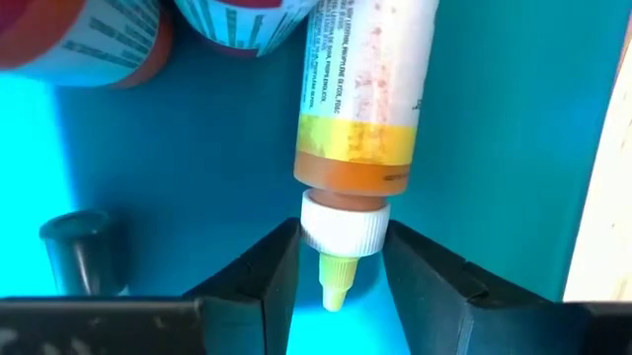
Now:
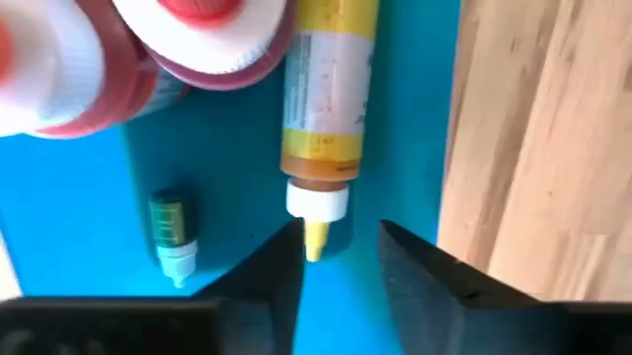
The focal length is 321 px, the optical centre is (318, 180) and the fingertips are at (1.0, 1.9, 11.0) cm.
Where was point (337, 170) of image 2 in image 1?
[385, 179]
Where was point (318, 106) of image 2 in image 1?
[364, 78]
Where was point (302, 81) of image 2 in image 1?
[339, 40]
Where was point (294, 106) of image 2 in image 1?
[323, 80]
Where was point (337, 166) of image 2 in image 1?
[385, 172]
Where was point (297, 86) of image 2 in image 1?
[330, 48]
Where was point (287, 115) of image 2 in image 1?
[310, 95]
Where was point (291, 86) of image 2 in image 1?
[319, 50]
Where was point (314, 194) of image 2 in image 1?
[345, 216]
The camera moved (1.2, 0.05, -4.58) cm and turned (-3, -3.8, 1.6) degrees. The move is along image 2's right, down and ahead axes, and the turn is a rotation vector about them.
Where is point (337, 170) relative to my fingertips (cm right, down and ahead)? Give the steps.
In image 1: (385, 179)
Lens distortion: small
Without the rotation = (385, 179) rotated by (3, 3.8, -1.6) degrees = (407, 160)
Parallax in x = 407 - 337 = 70 px
Pixels from centre = 407 - 318 = 89 px
Depth = (focal length · move right - pixels from centre · move ahead) / parallax = (321 · 1.2 - 89 · (-4.58)) / 70 = (385.2 - (-407.62)) / 70 = 792.82 / 70 = 11.3 cm
Right of the camera = (x - centre x) · depth / focal length = (337 - 318) · 11.3 / 321 = 0.7 cm
Down from the camera = (y - centre y) · depth / focal length = (170 - 180) · 11.3 / 321 = -0.4 cm
From the fingertips = (right, down, depth) - fingertips = (0.7, -0.4, 11.3) - (1.0, 1.9, 11.0) = (-0.3, -2.3, 0.3) cm
Between the fingers? no
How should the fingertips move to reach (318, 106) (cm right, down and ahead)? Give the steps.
In image 1: (364, 78)
Lens distortion: small
Without the rotation = (364, 78) rotated by (3, 3.8, -1.6) degrees = (384, 56)
Parallax in x = 384 - 318 = 66 px
Pixels from centre = 384 - 318 = 66 px
Depth = (focal length · move right - pixels from centre · move ahead) / parallax = (321 · 1.2 - 66 · (-4.58)) / 66 = (385.2 - (-302.28)) / 66 = 687.48 / 66 = 10.4 cm
Right of the camera = (x - centre x) · depth / focal length = (318 - 318) · 10.4 / 321 = 0.0 cm
Down from the camera = (y - centre y) · depth / focal length = (106 - 180) · 10.4 / 321 = -2.4 cm
From the fingertips = (right, down, depth) - fingertips = (0.0, -2.4, 10.4) - (1.0, 1.9, 11.0) = (-1.0, -4.3, -0.6) cm
Between the fingers? no
